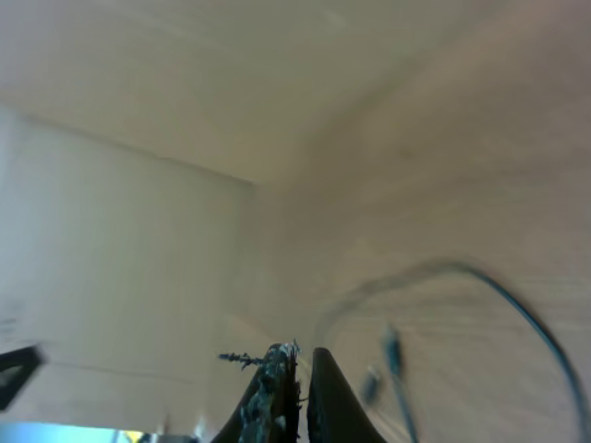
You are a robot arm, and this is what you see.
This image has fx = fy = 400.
The estimated depth of the point at [244, 241] from the camera is 46.1in.
The estimated depth of the point at [337, 286] from the camera is 20.2in.
The estimated depth of the point at [73, 145] from the camera is 44.9in.
The estimated depth of the point at [63, 161] from the camera is 44.4in.
The estimated depth of the point at [15, 367] from the camera is 18.6in.
The estimated depth of the point at [510, 174] from the camera is 11.3in.
Judging by eye, the point at [132, 305] is 45.1in from the camera.
